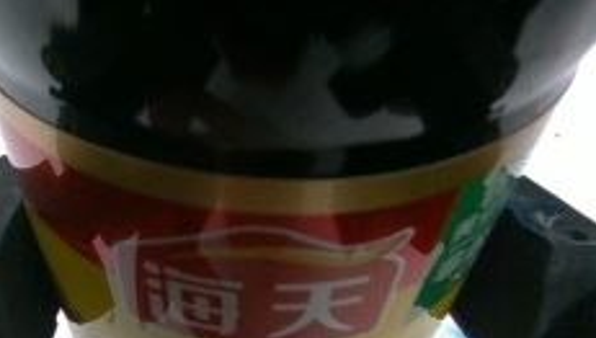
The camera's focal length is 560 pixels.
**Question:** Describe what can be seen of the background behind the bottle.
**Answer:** Little of the background is visible, but there is a bright white area on the right.

**Question:** Along the viewing direction, how far away is point column 488, row 308?
**Answer:** Approx. 9.5 centimetres

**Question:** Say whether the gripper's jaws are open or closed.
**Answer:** The dark jaws are apart, one on each side of the bottle.

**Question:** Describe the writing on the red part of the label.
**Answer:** It shows two large white Chinese characters, 海天, inside a pale outlined emblem.

**Question:** Tell me the distance from the viewpoint to the bottle near column 254, row 246.
**Answer:** Approx. 5.9 centimetres

**Question:** Distance of point column 406, row 336 from the lens?
**Answer:** Approx. 7.9 centimetres

